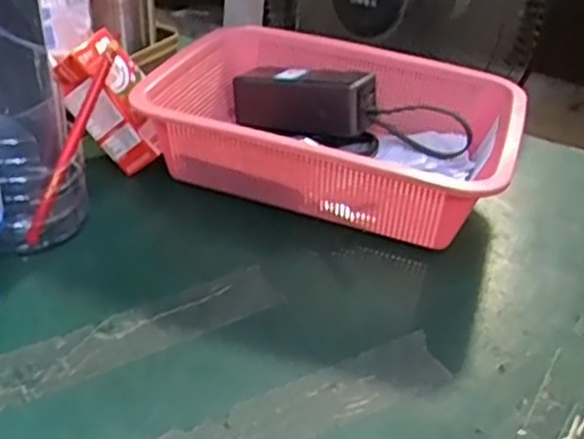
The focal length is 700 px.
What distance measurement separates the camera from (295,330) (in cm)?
46.4

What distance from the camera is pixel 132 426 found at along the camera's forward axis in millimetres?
388

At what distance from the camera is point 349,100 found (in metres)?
0.59

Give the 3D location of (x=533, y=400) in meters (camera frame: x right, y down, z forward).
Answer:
(0.148, 0.111, 0.429)

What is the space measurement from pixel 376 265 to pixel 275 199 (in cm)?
9.8

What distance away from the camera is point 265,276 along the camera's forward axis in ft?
1.65

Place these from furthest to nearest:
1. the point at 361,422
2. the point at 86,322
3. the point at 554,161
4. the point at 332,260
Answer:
the point at 554,161
the point at 332,260
the point at 86,322
the point at 361,422

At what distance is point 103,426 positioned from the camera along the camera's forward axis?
386mm

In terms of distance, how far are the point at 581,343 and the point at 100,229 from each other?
1.189ft

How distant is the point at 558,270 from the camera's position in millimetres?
539

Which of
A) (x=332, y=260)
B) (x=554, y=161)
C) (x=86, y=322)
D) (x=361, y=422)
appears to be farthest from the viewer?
(x=554, y=161)

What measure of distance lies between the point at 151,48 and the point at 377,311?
0.38 m

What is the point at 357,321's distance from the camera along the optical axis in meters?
0.47

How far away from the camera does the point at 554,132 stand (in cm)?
218.9

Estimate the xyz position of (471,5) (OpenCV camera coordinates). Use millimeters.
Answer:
(207, -247, 806)

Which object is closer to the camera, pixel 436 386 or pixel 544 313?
pixel 436 386

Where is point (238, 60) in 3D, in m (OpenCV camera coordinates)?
(-0.053, -0.156, 0.684)

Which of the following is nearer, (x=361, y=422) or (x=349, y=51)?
(x=361, y=422)

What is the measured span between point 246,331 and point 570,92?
1737 mm

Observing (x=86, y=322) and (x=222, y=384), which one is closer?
(x=222, y=384)

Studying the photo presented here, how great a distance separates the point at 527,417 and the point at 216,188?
294mm

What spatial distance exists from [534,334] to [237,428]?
217 mm

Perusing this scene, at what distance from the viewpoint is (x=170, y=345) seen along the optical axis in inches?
17.31
